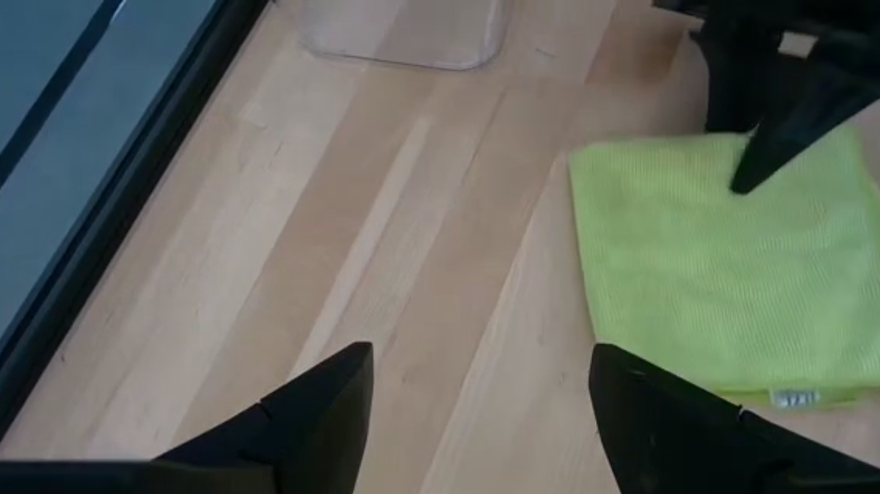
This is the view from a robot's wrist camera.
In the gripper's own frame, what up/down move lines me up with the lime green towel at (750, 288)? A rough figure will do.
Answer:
Move the gripper 4 cm down.
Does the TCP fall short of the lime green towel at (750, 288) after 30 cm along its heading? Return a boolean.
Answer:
False
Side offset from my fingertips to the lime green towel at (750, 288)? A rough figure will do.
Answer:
Looks like 16 cm to the right.
